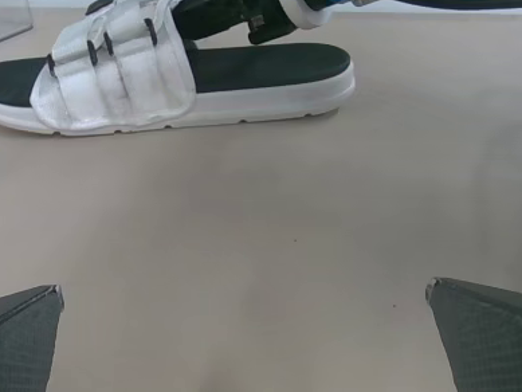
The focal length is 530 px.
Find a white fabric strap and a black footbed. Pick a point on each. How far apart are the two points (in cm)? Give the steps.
White fabric strap: at (121, 73), depth ≈ 33.1 cm
Black footbed: at (321, 66), depth ≈ 36.4 cm
Offset in the image plane ≈ 13.3 cm
Depth offset = 36.4 − 33.1 = 3.3 cm
Distance = √(offset in the image plane² + depth offset²) = √(13.3² + 3.3²) = 13.7 cm
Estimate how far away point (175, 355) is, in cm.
20.4
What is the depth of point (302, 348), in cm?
20.2
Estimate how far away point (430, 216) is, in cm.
27.3
